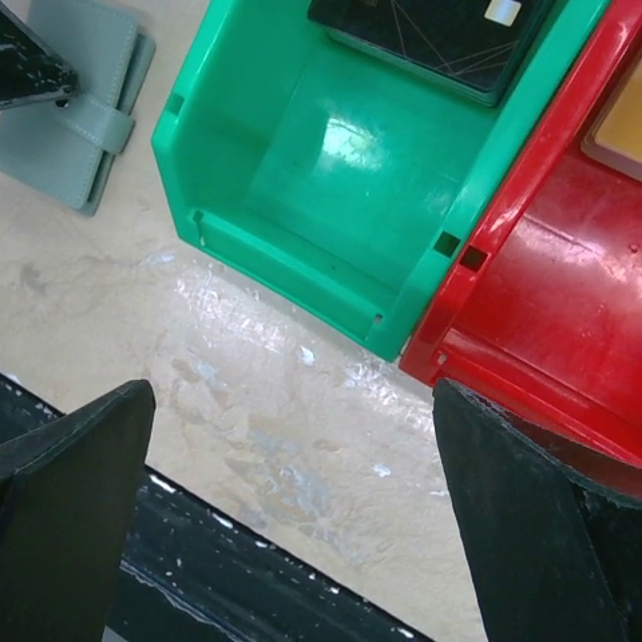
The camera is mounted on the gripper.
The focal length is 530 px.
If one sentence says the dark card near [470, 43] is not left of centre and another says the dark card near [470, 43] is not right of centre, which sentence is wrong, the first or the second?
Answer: The second.
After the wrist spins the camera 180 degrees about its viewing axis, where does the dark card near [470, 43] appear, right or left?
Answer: Left.
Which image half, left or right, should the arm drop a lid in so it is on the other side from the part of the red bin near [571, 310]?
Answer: Left.
